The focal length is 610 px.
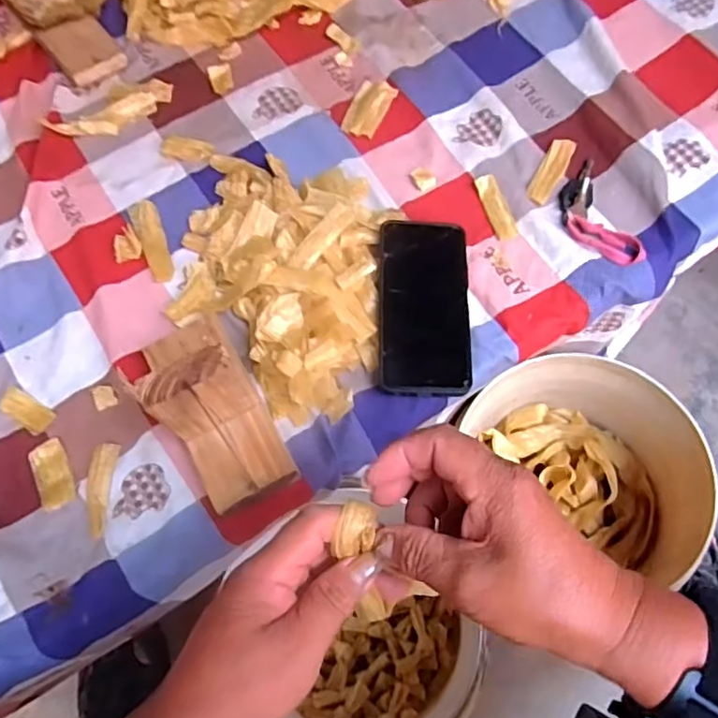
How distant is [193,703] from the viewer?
0.269m

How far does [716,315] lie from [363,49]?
617 millimetres

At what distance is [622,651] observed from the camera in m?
0.247

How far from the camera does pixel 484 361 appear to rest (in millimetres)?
508

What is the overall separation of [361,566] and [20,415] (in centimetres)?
36.9

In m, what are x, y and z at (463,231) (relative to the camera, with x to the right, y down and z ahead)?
(0.096, -0.114, 0.555)

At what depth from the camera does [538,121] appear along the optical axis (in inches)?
24.09

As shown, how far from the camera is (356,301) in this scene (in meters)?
0.524

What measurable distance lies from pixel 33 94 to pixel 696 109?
66.6 cm

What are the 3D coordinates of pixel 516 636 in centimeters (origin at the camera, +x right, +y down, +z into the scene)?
(7.0, 12.3, 25.5)

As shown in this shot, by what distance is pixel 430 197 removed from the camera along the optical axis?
1.924 ft

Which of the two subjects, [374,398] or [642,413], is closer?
[374,398]

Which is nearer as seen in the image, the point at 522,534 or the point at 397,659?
the point at 522,534

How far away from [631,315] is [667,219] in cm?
9.0

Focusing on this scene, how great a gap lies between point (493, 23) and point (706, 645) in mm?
635

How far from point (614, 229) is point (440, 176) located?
0.559 feet

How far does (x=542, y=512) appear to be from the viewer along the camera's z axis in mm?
269

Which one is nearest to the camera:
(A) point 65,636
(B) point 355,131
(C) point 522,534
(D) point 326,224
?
(C) point 522,534

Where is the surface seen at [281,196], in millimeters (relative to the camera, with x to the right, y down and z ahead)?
(-69, -147, 578)

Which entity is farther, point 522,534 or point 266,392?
point 266,392

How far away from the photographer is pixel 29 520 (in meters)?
0.489

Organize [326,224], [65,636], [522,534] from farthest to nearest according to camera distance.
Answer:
[326,224] → [65,636] → [522,534]

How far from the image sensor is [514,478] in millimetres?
277
